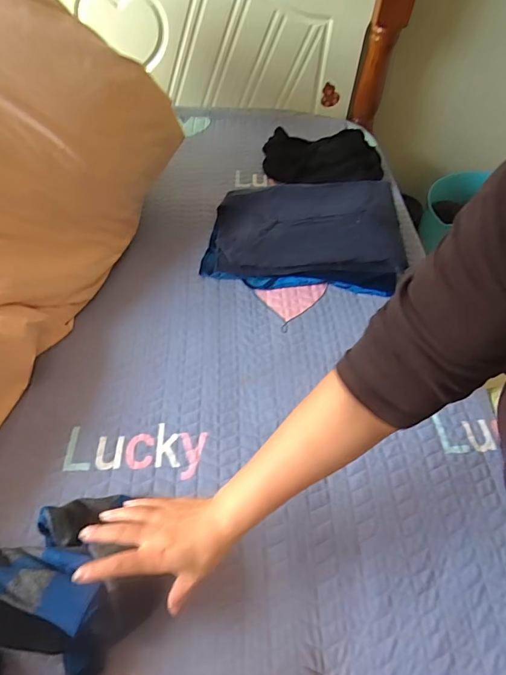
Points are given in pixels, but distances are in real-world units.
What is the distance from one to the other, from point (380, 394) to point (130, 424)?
431mm

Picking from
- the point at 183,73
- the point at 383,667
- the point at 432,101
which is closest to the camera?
the point at 383,667

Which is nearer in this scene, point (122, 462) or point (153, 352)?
point (122, 462)

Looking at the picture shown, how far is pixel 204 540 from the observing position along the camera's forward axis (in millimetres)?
409

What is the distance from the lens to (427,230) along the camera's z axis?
1.490 meters

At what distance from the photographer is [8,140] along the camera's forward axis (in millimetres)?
654

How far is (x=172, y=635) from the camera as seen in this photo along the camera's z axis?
478mm

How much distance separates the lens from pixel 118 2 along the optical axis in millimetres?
1097

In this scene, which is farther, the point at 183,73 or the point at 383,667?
the point at 183,73

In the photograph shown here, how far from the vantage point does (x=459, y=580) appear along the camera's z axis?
52.9 centimetres

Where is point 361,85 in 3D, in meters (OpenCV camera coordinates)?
(0.320, -0.745, 1.200)

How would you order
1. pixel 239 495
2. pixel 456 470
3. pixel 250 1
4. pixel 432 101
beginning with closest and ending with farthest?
pixel 239 495
pixel 456 470
pixel 250 1
pixel 432 101

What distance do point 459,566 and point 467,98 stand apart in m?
1.341

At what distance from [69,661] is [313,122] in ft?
4.293

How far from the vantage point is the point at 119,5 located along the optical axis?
1.093 m

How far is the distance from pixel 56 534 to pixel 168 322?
0.391 m

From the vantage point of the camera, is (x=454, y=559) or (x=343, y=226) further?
(x=343, y=226)

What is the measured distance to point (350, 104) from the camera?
124.3 cm

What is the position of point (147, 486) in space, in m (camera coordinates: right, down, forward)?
(-0.153, 0.215, 0.585)

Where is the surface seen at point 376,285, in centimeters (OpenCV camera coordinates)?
(25.2, -10.7, 83.0)

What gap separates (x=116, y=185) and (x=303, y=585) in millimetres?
758

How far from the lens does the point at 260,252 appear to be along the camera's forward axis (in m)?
0.803

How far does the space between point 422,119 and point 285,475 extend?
1.268 m
